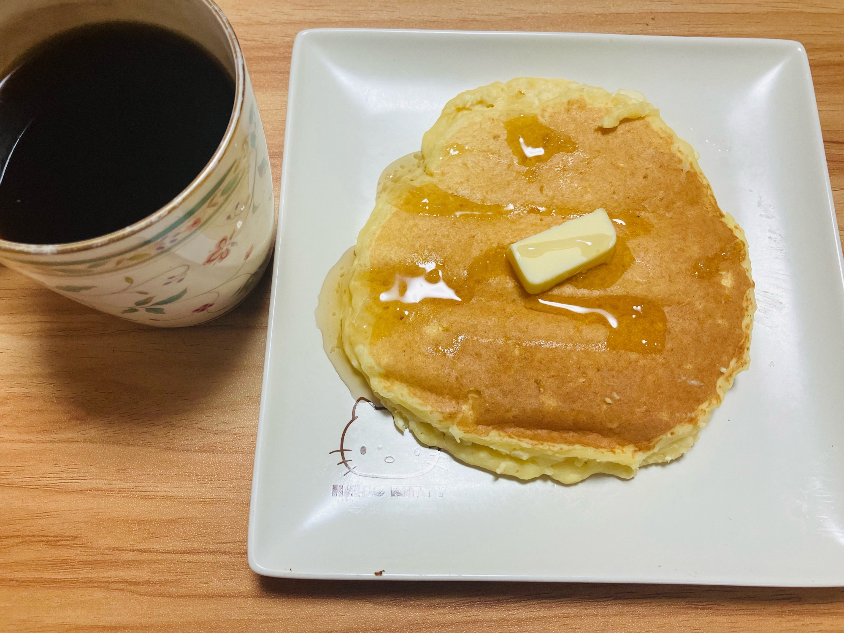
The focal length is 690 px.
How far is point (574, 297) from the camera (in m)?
0.253
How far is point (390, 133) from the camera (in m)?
0.290
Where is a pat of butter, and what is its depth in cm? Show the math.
Pixel: (563, 250)
Opposite edges: (515, 272), (614, 227)
Apparent span = √((614 − 515)² + (272 − 227)²) = 109 px
Real span ≈ 3.9 cm
Depth = focal length × real span / apparent span = 690 × 3.9 / 109 = 24.7 cm
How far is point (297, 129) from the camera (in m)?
0.275
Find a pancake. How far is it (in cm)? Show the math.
Pixel: (567, 331)
Opposite edges: (378, 190), (729, 385)
Apparent span = √((729 − 378)² + (385 − 190)²) = 402 px
Real span ≈ 14.8 cm
Depth = focal length × real span / apparent span = 690 × 14.8 / 402 = 25.4 cm
